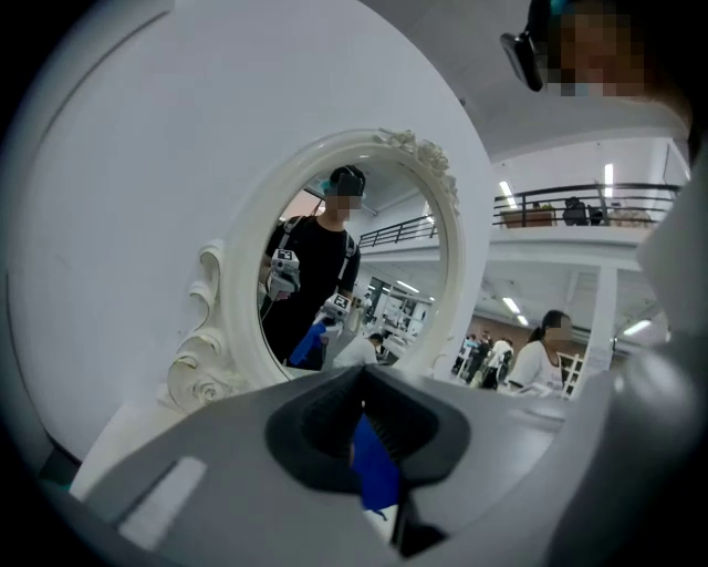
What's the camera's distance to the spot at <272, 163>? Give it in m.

It's roughly 0.213 meters from the lens.

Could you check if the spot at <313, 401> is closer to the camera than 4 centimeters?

No

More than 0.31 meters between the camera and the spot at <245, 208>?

No

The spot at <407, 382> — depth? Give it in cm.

It's 8.0 centimeters away.

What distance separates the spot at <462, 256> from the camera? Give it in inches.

It's roughly 16.8 inches from the lens.

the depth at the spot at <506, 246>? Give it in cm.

Around 193.6 centimeters.

